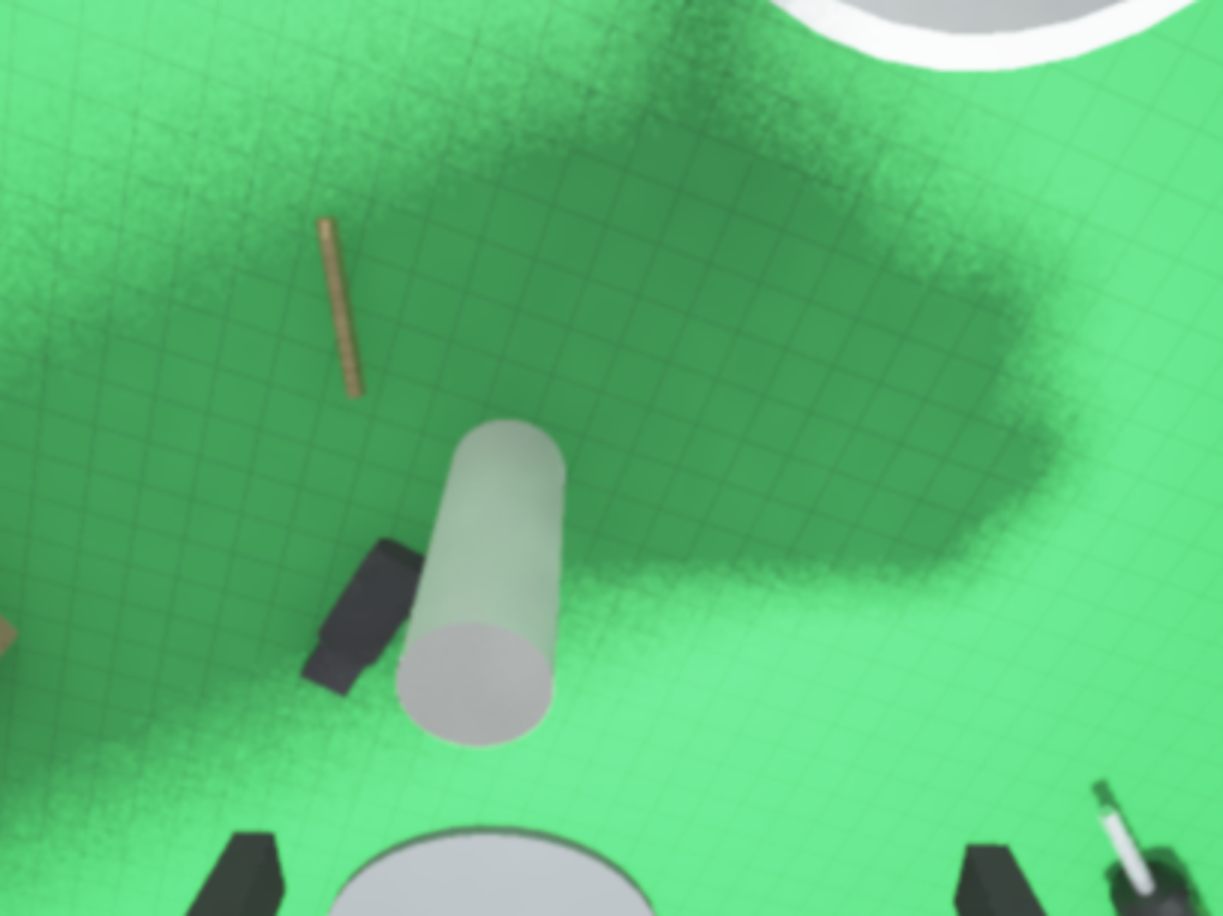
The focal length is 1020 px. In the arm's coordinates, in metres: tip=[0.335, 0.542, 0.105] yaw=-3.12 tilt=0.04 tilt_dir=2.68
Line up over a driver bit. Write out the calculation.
Driver bit: at (341, 304)
Where the gripper would land: (609, 565)
Error right in the picture ~ -0.052 m
Error up in the picture ~ 0.061 m
Picture right, in the arm's axes = (cos(yaw), sin(yaw)) = (cos(-3.12), sin(-3.12)) = (-1.000, -0.022)
Picture up, in the arm's axes = (-sin(yaw), cos(yaw)) = (0.022, -1.000)
Move = error right * picture right + error up * picture up = -0.052 * (-1.000, -0.022) + 0.061 * (0.022, -1.000) = (0.053, -0.060) m
Goal = tip + move = (0.335, 0.542) + (0.053, -0.060) = (0.388, 0.482) m
Distance to move = sqrt(0.053**2 + (-0.060)**2) = 0.080 m
Lined up to begin with (within 0.02 m)? 0.080 >= 0.02, so no
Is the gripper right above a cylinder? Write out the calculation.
Cylinder: at (488, 593)
Where the gripper would land: (609, 565)
Error right in the picture ~ -0.020 m
Error up in the picture ~ 0.035 m, after correcting for the viewing angle (in raw pixels, the point is below the landing spot)
Picture right, in the arm's axes = (cos(yaw), sin(yaw)) = (cos(-3.12), sin(-3.12)) = (-1.000, -0.022)
Picture up, in the arm's axes = (-sin(yaw), cos(yaw)) = (0.022, -1.000)
Move = error right * picture right + error up * picture up = -0.020 * (-1.000, -0.022) + 0.035 * (0.022, -1.000) = (0.021, -0.035) m
Goal = tip + move = (0.335, 0.542) + (0.021, -0.035) = (0.356, 0.507) m
Distance to move = sqrt(0.021**2 + (-0.035)**2) = 0.041 m
Lined up (within 0.02 m)? 0.041 >= 0.02, so no
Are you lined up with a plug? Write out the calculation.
Plug: at (365, 617)
Where the gripper would land: (609, 565)
Error right in the picture ~ -0.054 m
Error up in the picture ~ -0.008 m
Picture right, in the arm's axes = (cos(yaw), sin(yaw)) = (cos(-3.12), sin(-3.12)) = (-1.000, -0.022)
Picture up, in the arm's axes = (-sin(yaw), cos(yaw)) = (0.022, -1.000)
Move = error right * picture right + error up * picture up = -0.054 * (-1.000, -0.022) + (-0.008) * (0.022, -1.000) = (0.054, 0.009) m
Goal = tip + move = (0.335, 0.542) + (0.054, 0.009) = (0.389, 0.551) m
Distance to move = sqrt(0.054**2 + 0.009**2) = 0.055 m
Lined up (within 0.02 m)? 0.055 >= 0.02, so no
